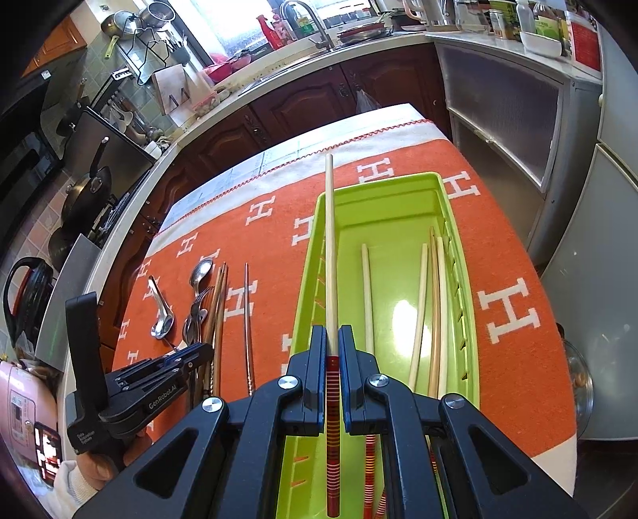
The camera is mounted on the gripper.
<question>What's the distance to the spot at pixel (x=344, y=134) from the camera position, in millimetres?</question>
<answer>About 393 mm from the camera.</answer>
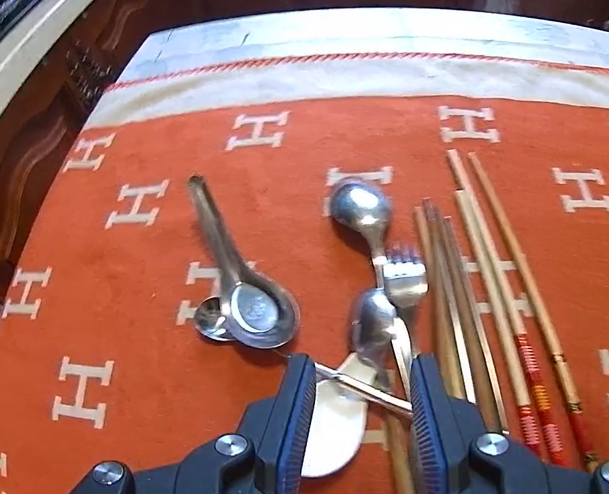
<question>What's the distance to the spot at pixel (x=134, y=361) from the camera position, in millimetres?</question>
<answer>About 245 mm from the camera.</answer>
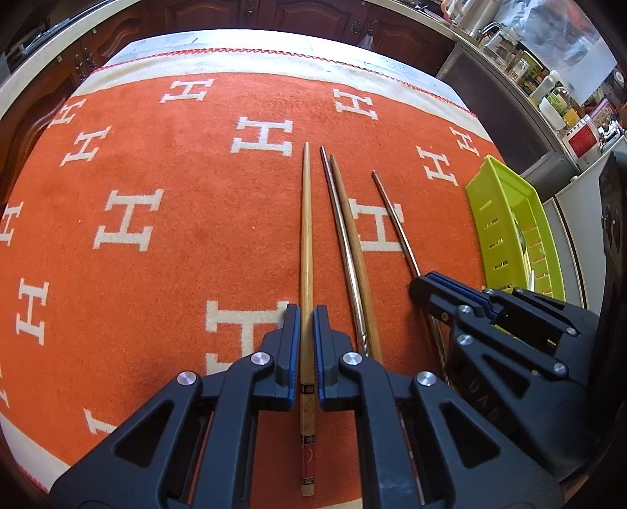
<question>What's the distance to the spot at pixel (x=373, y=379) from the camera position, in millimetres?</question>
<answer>About 68 mm from the camera.</answer>
